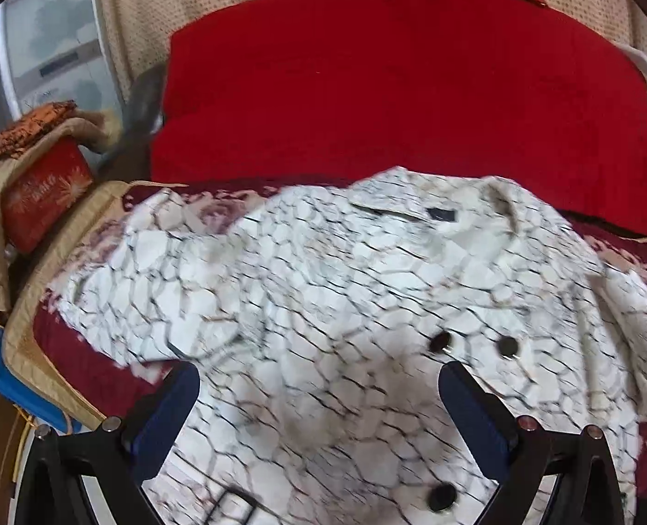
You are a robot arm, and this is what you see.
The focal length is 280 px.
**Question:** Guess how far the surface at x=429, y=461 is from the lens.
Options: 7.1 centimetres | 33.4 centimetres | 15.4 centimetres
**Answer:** 15.4 centimetres

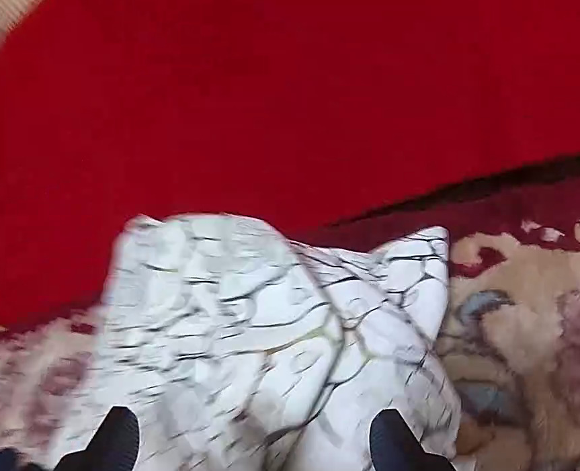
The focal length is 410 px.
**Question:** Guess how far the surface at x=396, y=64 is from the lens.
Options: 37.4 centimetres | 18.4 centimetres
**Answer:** 37.4 centimetres

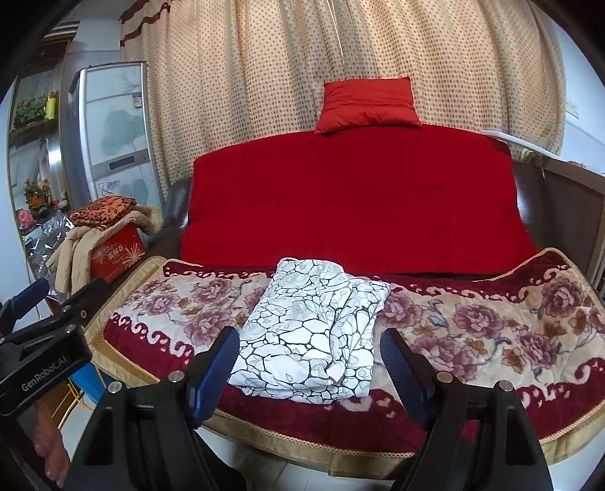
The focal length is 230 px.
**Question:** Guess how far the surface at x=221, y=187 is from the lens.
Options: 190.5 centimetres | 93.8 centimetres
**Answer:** 93.8 centimetres

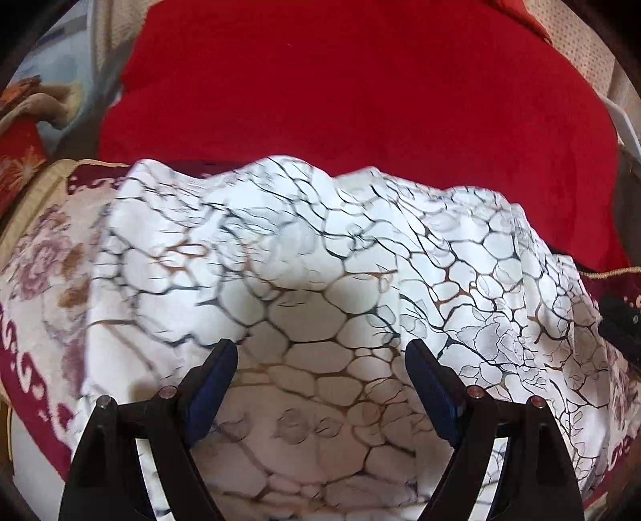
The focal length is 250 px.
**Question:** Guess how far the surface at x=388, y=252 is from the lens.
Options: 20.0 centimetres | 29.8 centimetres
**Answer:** 20.0 centimetres

